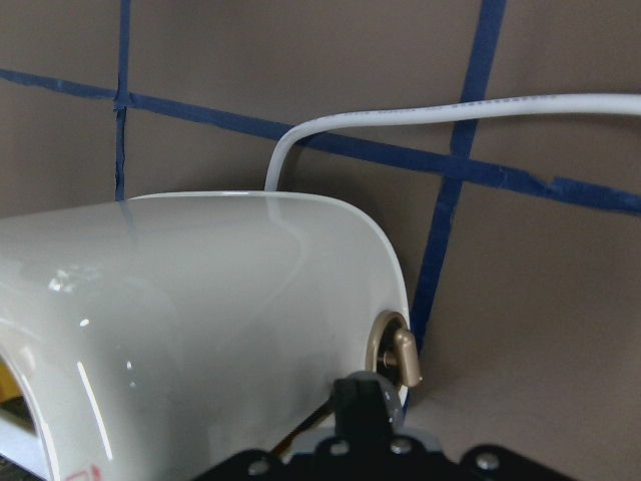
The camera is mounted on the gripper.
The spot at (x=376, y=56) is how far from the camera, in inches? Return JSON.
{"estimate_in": 8.9}
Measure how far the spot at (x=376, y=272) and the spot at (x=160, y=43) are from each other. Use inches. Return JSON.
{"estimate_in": 8.4}
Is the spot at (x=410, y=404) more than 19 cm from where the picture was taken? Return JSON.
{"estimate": true}
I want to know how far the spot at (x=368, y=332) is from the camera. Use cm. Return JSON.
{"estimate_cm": 19.0}
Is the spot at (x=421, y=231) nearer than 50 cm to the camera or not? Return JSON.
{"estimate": true}
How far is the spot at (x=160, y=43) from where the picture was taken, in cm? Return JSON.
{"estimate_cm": 29.9}
